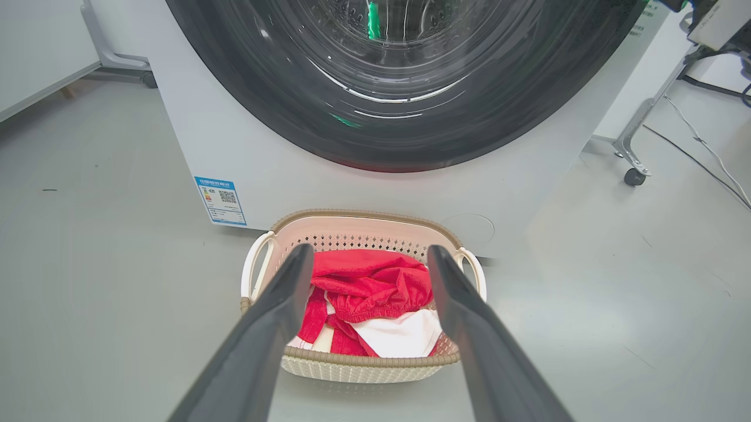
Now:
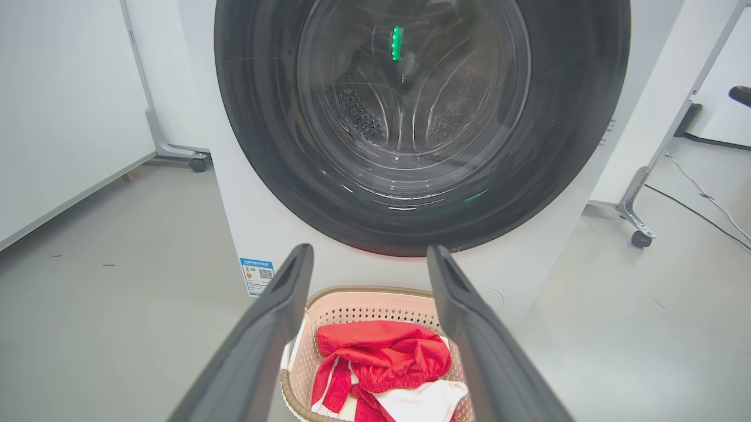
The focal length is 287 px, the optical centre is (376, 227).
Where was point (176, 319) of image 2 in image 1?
[131, 248]
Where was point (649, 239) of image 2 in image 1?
[643, 177]
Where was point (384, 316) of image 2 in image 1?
[363, 245]
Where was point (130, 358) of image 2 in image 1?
[79, 289]
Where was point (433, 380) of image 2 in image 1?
[415, 309]
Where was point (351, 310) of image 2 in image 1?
[327, 238]
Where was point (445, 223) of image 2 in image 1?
[439, 132]
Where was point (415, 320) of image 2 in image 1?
[398, 249]
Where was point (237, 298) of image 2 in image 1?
[201, 226]
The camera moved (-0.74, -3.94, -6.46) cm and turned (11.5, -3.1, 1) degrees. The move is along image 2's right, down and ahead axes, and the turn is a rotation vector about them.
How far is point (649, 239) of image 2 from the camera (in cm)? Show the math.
Same point in image 1: (643, 177)
Lens distortion: too large to triangulate
Depth by eye ≈ 90.5 cm
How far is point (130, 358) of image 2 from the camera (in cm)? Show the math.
Same point in image 1: (79, 289)
Lens distortion: too large to triangulate
Depth by eye ≈ 49.7 cm
